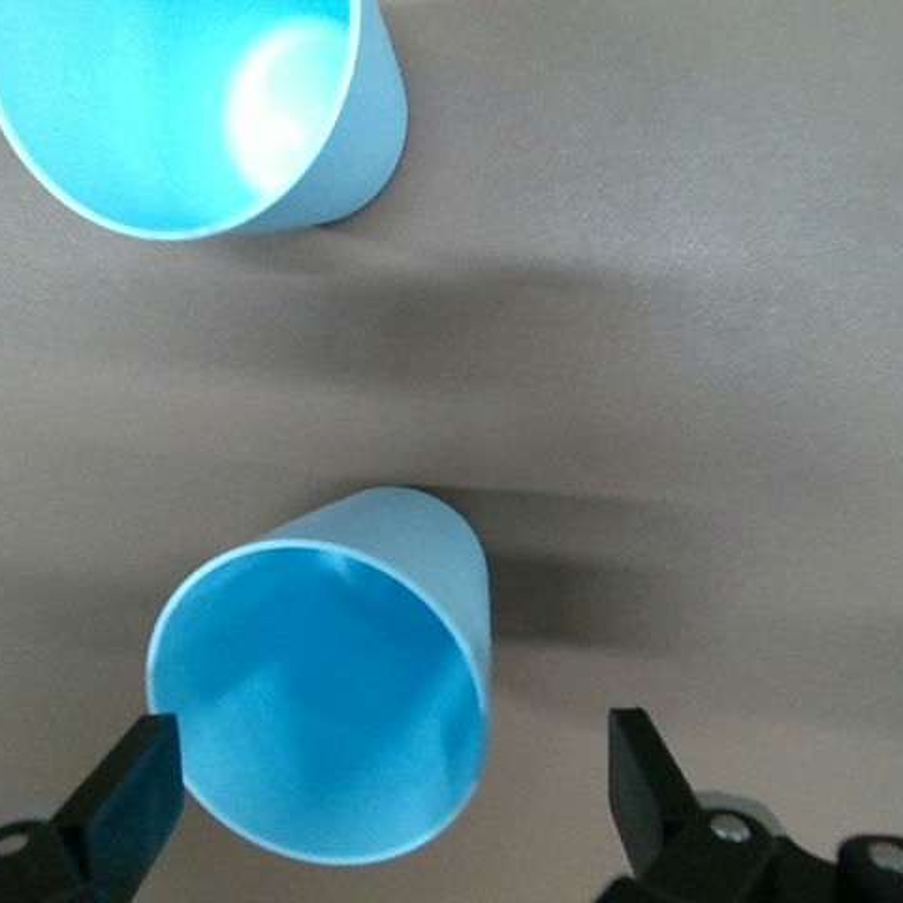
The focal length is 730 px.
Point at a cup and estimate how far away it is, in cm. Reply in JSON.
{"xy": [320, 653], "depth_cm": 21.5}
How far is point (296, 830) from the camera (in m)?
0.16
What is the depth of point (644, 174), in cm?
19.7
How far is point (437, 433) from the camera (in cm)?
22.3
